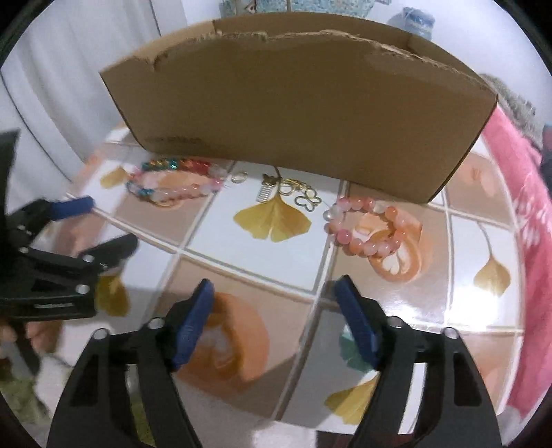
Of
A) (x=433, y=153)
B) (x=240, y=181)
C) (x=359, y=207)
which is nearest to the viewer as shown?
(x=433, y=153)

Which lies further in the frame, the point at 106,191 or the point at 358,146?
the point at 106,191

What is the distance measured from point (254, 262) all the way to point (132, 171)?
0.608ft

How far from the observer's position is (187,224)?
162mm

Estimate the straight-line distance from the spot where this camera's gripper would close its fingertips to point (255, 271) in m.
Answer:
0.02

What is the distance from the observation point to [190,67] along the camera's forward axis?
10.3cm

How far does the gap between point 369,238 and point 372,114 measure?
3.37 inches

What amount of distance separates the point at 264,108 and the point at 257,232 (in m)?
0.09

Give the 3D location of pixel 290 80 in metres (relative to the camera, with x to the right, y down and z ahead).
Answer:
(0.010, -0.088, 0.104)

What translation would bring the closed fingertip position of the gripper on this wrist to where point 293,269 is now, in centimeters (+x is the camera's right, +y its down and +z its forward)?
(1.2, -0.9, 0.9)

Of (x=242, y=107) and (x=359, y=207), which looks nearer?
(x=242, y=107)

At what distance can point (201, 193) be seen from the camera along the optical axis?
0.17 meters

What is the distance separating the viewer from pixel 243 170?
0.18 metres

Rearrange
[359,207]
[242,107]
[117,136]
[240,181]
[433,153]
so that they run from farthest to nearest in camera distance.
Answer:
[117,136]
[240,181]
[359,207]
[242,107]
[433,153]

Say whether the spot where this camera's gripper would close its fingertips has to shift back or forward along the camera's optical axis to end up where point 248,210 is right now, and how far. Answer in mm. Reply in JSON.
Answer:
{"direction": "forward", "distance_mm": 33}

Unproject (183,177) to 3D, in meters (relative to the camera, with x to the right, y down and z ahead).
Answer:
(-0.085, -0.048, 0.185)

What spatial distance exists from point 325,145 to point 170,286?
6.00 inches

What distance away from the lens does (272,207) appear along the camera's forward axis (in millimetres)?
161

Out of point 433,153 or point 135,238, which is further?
point 135,238

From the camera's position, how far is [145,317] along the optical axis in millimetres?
126

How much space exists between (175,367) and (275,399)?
75 millimetres

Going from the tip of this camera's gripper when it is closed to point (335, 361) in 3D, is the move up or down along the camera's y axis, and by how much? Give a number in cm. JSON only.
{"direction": "down", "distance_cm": 4.6}

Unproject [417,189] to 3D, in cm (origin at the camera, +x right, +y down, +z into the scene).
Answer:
(11.5, -3.1, 13.9)

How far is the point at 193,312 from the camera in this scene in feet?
0.28

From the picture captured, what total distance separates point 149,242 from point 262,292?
0.340 ft

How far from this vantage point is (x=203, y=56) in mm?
95

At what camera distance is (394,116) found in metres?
0.10
